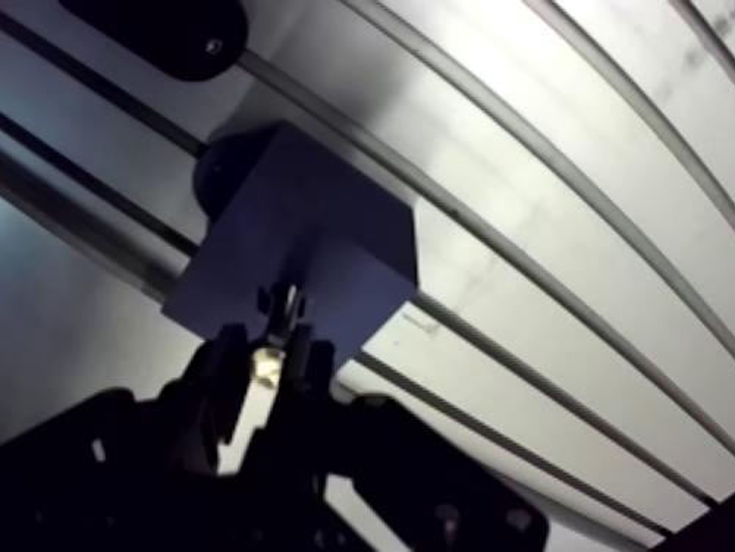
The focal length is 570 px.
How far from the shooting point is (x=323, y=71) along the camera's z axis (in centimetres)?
23.2

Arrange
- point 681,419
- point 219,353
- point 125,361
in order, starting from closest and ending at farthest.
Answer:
point 219,353 → point 125,361 → point 681,419

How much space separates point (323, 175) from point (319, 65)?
5.1 centimetres

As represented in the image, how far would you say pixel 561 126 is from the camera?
0.240 m

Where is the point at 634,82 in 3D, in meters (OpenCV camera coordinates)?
(0.125, -0.091, 0.232)

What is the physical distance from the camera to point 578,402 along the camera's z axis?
33.3cm

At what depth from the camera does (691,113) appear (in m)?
0.230

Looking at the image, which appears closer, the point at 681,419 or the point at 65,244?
the point at 65,244

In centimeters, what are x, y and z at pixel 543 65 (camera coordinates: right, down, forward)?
(7.7, -9.3, 22.6)

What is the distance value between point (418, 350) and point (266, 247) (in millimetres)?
136

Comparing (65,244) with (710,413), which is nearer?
(65,244)

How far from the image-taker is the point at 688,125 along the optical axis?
0.233 meters

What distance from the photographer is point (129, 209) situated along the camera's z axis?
0.904 feet

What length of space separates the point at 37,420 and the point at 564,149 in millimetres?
380

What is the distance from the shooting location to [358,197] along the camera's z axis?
0.758 ft

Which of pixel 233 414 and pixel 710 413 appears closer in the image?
pixel 233 414

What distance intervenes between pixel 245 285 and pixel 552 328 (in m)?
0.174

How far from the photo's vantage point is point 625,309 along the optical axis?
28.8cm

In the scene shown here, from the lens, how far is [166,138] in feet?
0.823

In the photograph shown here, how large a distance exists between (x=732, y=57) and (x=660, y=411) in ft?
0.744

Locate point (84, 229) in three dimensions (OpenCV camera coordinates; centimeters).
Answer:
(-15.3, -2.6, 27.6)

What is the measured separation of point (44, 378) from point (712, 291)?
418 millimetres

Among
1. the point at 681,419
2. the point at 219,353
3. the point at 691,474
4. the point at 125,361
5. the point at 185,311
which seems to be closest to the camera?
the point at 219,353
